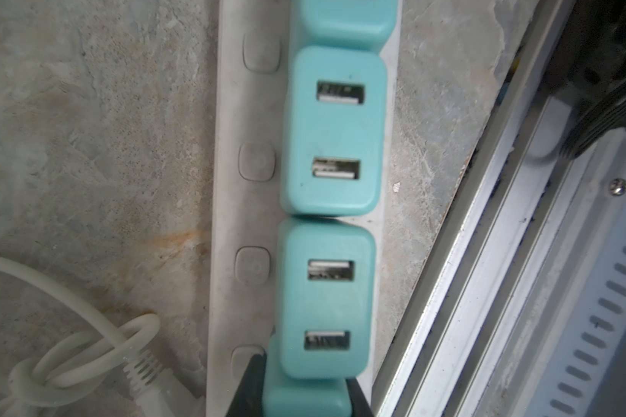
> If the photo were read like a map with north at the top, which of the blue USB block at (337, 86) or the blue cube socket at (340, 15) would be further south?
The blue USB block.
> Does a band rising from the image's bottom edge touch the blue cube socket before it touches the teal plug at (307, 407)?
No.
